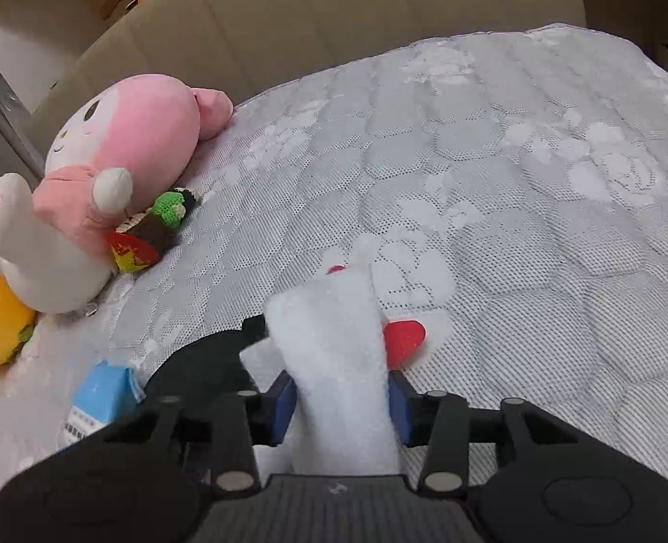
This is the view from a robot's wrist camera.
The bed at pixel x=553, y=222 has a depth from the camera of 0.212 m.
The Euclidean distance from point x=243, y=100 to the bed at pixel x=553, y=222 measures 0.657 m.
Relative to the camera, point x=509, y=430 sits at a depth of 0.069 m.
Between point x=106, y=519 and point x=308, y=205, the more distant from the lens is point x=308, y=205.
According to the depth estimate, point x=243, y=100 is 0.670 m from the camera.
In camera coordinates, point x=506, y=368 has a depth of 0.170 m.
